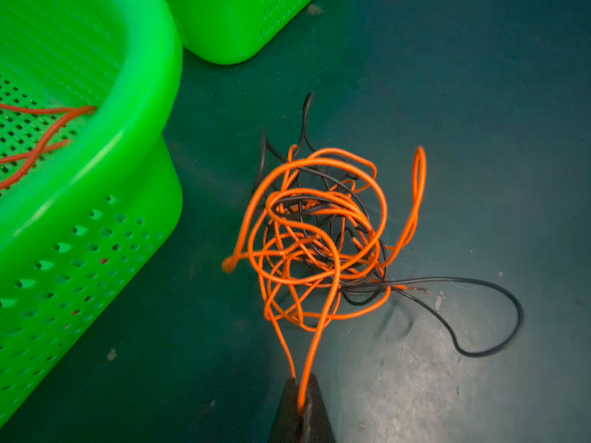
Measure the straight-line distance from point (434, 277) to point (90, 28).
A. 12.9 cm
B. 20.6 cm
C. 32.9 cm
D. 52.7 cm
B

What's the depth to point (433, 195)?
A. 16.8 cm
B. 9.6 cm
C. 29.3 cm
A

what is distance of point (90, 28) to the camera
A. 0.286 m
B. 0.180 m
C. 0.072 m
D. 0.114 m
D

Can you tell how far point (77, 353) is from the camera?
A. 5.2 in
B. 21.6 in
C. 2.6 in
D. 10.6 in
A

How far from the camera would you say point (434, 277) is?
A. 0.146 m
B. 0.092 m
A

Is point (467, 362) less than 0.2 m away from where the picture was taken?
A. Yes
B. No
A

